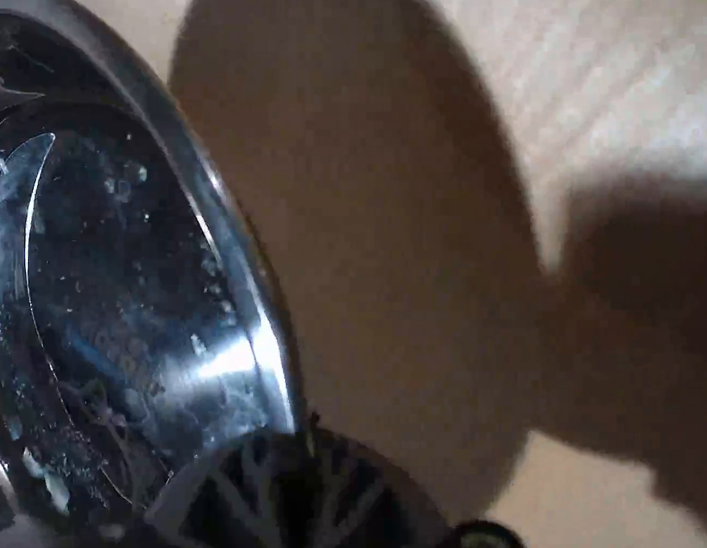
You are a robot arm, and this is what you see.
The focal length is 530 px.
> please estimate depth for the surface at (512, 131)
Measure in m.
Close to 0.108 meters.
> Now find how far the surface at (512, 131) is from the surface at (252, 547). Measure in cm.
roughly 9.0 centimeters
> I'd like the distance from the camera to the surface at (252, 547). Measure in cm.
Maybe 7.2 centimeters.
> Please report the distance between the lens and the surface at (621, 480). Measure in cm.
Estimated at 10.6 centimeters.
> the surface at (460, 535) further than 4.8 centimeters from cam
Yes.
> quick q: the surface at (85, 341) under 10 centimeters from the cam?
No.
